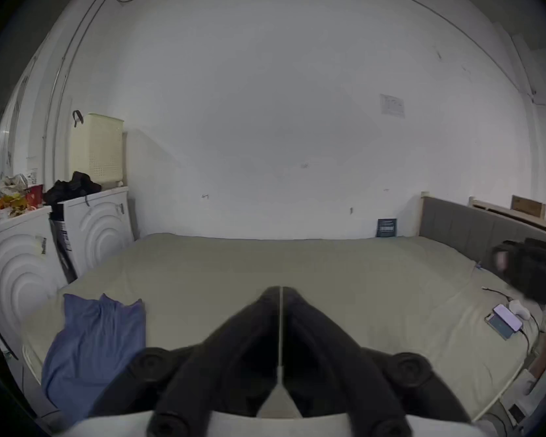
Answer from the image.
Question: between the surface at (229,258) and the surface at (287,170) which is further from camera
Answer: The surface at (287,170).

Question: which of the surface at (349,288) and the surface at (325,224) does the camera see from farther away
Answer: The surface at (325,224).

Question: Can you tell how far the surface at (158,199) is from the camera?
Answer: 118.4 cm.

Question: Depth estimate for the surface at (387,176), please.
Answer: 111.9 cm.

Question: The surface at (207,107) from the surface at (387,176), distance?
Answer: 131.0 cm.

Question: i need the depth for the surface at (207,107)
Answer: 103.1 cm.

